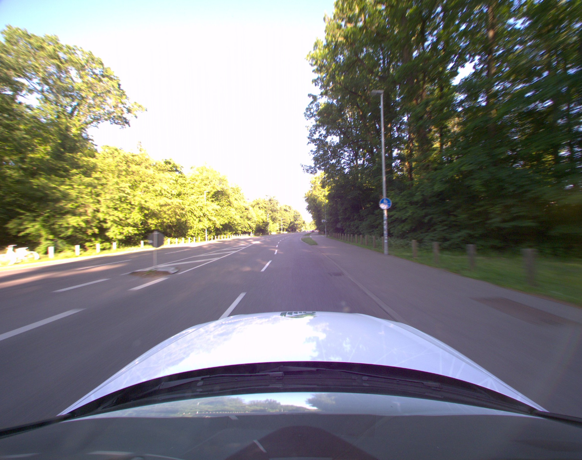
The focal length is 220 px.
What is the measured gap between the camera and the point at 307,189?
2860 inches

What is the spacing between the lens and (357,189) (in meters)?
24.2

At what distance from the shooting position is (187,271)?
8289mm

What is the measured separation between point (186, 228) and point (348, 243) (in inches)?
991

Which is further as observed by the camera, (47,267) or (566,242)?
(47,267)

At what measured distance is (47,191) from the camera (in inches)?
655

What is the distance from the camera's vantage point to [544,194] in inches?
295

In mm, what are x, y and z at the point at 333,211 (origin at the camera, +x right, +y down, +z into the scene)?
(6352, -2780, 35906)

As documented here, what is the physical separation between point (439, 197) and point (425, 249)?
428 centimetres

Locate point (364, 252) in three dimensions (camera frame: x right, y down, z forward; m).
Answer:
(4.03, 1.38, 12.71)

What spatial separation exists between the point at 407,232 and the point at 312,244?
8978 millimetres

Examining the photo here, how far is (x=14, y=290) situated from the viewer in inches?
233

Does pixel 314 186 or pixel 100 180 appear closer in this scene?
pixel 100 180

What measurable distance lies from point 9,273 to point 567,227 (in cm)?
2050

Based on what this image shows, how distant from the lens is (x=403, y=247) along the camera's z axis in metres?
13.5

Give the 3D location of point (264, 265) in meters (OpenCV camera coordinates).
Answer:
(-1.32, 1.59, 9.45)

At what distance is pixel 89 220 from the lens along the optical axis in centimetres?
1782

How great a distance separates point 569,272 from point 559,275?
0.55 m

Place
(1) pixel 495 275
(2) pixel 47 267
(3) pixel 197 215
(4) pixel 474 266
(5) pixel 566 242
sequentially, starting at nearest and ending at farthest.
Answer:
(1) pixel 495 275 < (4) pixel 474 266 < (5) pixel 566 242 < (2) pixel 47 267 < (3) pixel 197 215

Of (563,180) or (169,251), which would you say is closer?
(563,180)

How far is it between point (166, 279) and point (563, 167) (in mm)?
14139

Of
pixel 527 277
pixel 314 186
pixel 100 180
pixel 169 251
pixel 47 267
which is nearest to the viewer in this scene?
pixel 527 277

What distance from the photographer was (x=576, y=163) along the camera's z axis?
7.54 meters
